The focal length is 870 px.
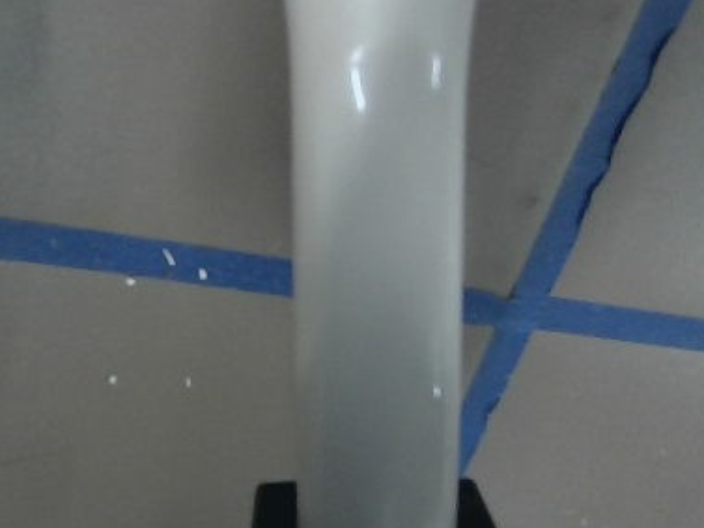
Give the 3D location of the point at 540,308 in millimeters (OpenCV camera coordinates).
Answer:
(45, 11, 213)

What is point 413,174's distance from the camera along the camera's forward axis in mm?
116

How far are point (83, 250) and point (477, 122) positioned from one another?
87 mm

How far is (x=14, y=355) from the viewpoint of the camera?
0.625 feet

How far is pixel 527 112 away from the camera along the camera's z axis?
0.601ft

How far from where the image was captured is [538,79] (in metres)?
0.179

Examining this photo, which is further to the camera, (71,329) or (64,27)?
(71,329)

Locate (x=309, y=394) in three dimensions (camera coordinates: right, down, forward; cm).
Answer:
(-0.6, 1.9, 12.5)

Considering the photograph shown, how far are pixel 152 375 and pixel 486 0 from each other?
11.1 cm

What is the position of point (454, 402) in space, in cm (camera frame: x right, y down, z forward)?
(1.5, 2.0, 12.9)

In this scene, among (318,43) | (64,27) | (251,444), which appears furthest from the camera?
(251,444)

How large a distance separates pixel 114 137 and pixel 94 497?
100 millimetres

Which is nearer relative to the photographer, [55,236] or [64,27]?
[64,27]

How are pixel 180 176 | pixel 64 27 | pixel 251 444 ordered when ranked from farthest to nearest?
pixel 251 444, pixel 180 176, pixel 64 27

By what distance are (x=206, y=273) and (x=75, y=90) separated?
4.9 cm

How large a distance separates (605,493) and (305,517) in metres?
0.151

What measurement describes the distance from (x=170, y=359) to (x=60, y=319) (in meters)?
0.027

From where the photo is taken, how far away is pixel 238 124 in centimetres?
17.1

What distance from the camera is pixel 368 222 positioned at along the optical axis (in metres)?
0.116

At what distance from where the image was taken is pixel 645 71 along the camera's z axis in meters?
0.184

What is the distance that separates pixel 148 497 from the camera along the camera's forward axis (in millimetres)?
222

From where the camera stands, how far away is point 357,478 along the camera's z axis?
125 millimetres

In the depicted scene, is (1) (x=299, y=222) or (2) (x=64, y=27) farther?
(2) (x=64, y=27)
